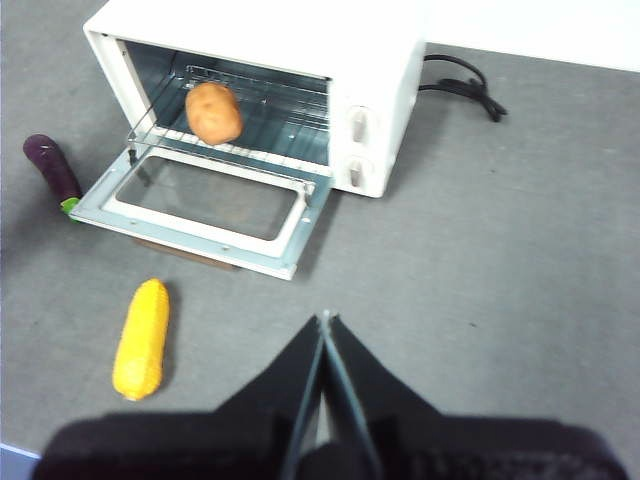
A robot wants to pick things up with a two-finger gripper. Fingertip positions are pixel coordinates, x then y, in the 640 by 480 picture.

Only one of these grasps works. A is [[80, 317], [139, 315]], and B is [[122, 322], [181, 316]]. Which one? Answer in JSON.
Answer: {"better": "B", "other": "finger_hits_object"}

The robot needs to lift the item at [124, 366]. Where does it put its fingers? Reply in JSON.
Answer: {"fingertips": [[113, 343], [182, 341]]}

